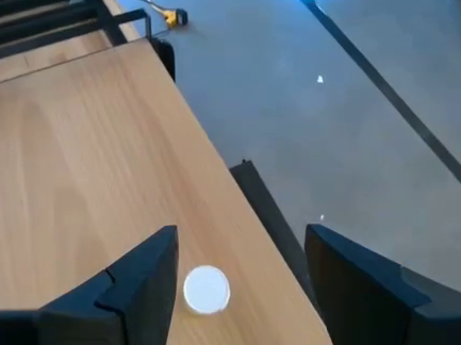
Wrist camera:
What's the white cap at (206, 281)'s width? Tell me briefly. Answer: Around 2.6 cm across.
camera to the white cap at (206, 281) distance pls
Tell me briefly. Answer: 19.4 cm.
